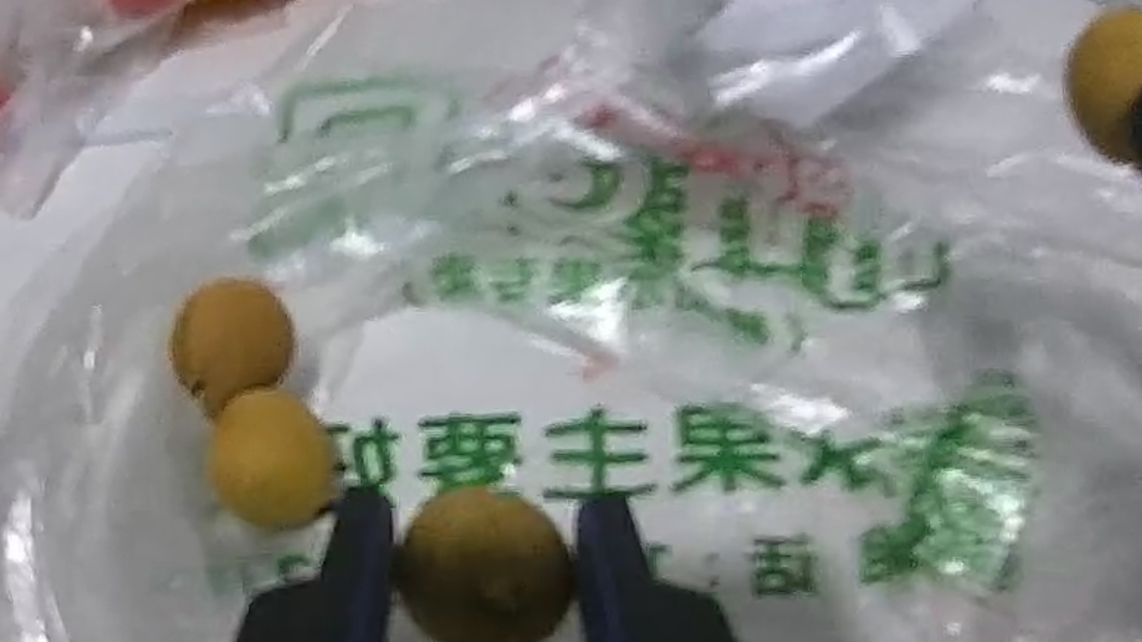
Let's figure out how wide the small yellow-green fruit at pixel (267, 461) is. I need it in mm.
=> 24 mm
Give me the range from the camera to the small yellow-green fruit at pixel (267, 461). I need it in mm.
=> 158 mm
